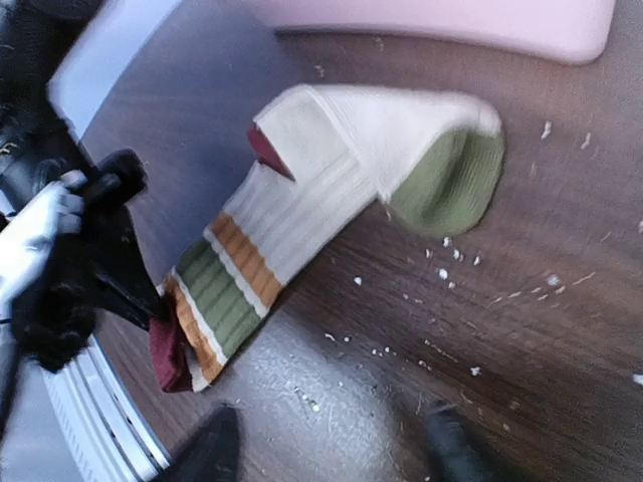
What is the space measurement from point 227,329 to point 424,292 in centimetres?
11.2

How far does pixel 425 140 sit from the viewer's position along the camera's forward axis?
5.75 inches

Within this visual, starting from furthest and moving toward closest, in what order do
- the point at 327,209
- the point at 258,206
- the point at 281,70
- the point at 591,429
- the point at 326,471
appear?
1. the point at 281,70
2. the point at 258,206
3. the point at 327,209
4. the point at 326,471
5. the point at 591,429

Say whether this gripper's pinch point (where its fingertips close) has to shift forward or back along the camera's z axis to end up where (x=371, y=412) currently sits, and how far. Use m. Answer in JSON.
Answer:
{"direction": "forward", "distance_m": 0.048}

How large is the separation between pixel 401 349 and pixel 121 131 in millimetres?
436

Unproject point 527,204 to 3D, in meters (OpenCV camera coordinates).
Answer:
(0.093, -0.016, 0.138)

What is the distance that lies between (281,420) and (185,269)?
0.383 ft

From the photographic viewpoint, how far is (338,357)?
0.156m

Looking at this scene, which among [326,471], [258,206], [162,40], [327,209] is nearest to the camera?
[326,471]

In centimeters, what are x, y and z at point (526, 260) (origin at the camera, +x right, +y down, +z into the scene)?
(8.7, 0.9, 13.1)

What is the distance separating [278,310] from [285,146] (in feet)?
0.299

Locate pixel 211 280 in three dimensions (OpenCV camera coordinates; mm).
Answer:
(-72, 26, 203)

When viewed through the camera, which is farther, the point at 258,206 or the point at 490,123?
the point at 258,206

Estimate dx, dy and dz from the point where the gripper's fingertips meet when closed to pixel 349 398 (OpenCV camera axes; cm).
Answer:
(0.9, 1.9, 5.5)

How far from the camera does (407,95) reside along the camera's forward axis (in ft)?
0.616

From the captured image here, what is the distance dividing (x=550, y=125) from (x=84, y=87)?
27.19 inches

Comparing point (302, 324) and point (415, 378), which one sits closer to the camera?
point (415, 378)

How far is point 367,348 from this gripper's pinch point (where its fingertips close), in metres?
0.062

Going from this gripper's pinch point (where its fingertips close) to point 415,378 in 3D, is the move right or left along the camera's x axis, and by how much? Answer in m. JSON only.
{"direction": "right", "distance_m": 0.037}

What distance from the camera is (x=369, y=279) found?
162 millimetres

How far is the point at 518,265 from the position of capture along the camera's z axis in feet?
0.432

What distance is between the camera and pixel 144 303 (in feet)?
0.585

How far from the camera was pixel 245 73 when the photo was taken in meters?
0.277

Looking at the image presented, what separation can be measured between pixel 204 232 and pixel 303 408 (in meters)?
0.134

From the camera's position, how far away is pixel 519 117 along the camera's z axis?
151mm

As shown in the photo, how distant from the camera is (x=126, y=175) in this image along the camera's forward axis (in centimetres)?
15.2

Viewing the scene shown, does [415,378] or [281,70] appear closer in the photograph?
[415,378]
